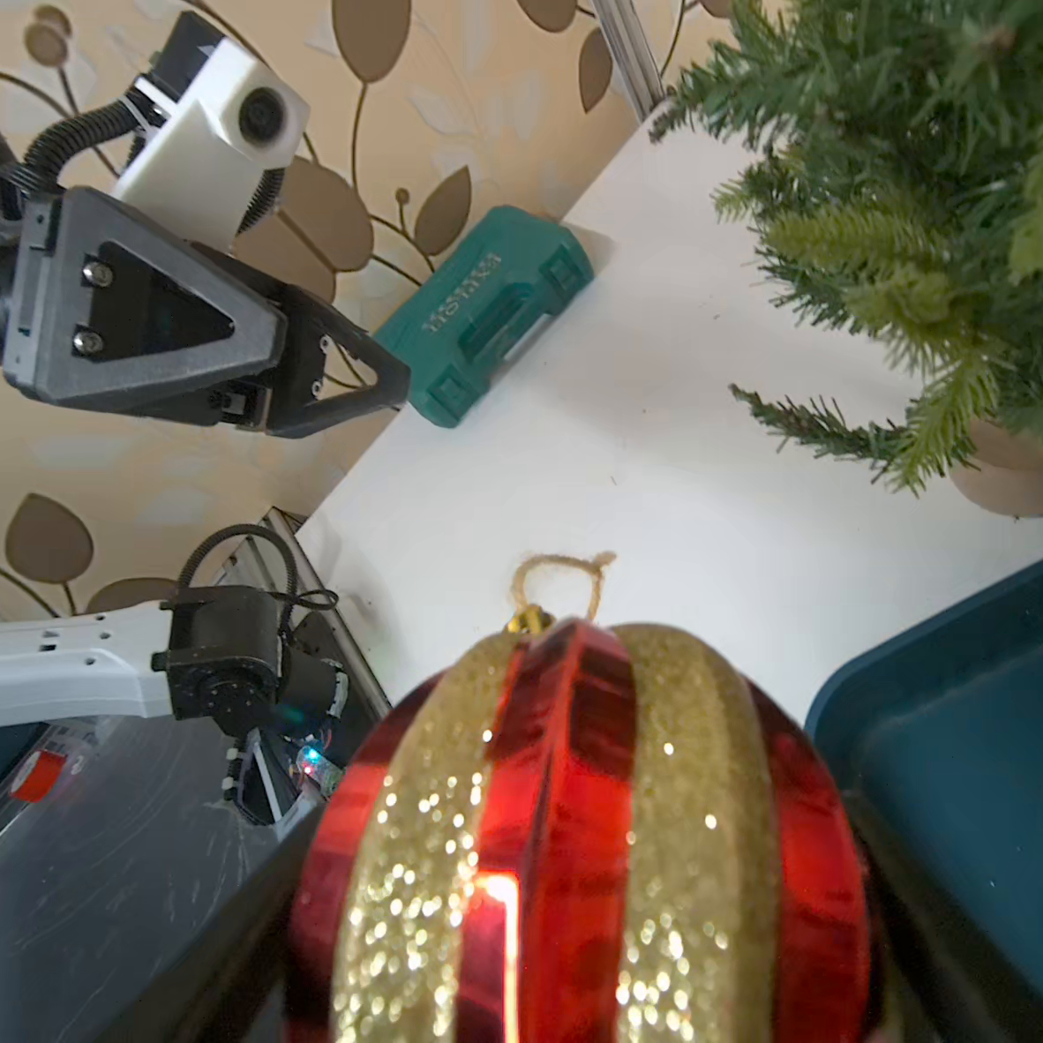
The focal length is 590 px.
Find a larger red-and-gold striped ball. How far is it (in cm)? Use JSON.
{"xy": [584, 860], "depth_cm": 6.2}
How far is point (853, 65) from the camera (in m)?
0.17
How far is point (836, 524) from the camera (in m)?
0.39
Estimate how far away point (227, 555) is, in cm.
74.0
